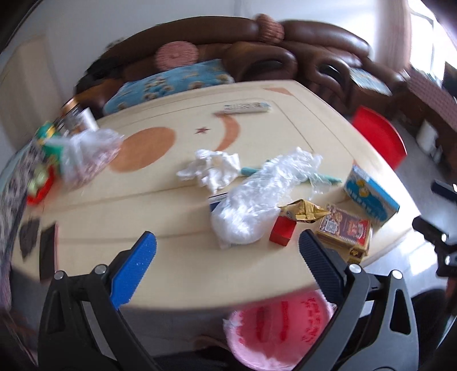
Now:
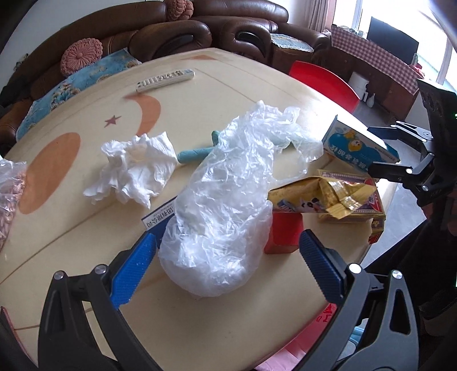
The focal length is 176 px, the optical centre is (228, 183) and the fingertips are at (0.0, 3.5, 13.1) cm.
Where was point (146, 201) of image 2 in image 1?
[214, 189]
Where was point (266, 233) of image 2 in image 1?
[270, 223]
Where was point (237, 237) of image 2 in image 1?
[252, 216]
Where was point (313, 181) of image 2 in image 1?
[300, 201]
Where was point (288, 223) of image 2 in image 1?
[285, 224]
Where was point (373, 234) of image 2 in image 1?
[351, 259]
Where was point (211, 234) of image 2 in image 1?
[240, 210]
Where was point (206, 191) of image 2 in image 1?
[245, 191]
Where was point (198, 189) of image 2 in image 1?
[242, 189]
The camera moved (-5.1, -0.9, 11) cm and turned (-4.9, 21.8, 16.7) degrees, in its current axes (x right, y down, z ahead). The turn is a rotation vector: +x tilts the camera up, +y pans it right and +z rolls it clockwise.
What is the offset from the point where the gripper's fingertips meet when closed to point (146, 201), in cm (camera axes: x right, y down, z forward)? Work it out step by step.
In image 1: (214, 189)
Lens distortion: too large to triangulate
Estimated depth ≈ 15.8 cm
Right of the camera ≈ -8.1 cm
Down from the camera ≈ 1.7 cm
From the fingertips = (right, down, depth) - fingertips = (-8.1, 1.7, 15.8) - (0.0, 3.5, 13.1) = (-8.1, -1.8, 2.7) cm
If I closed now, would that point be between the fingertips? no
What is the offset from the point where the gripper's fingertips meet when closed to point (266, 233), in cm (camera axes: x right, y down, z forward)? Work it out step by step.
In image 1: (270, 223)
Lens distortion: small
Without the rotation = (270, 223) rotated by (4.9, -21.8, -16.7) degrees = (210, 203)
Disparity in x = 210 - 266 = -56 px
Pixels from centre = 210 - 228 = -18 px
Depth = (focal length · move right - pixels from centre · move ahead) / disparity = (176 · (-5.1) - (-18) · 11) / (-56) = (-897.6 - (-198)) / (-56) = -699.6 / (-56) = 12.5 cm
Right of the camera ≈ 2.8 cm
Down from the camera ≈ 3.7 cm
From the fingertips = (right, down, depth) - fingertips = (2.8, 3.7, 12.5) - (0.0, 3.5, 13.1) = (2.8, 0.2, -0.6) cm
If I closed now, would that point be between the fingertips? maybe
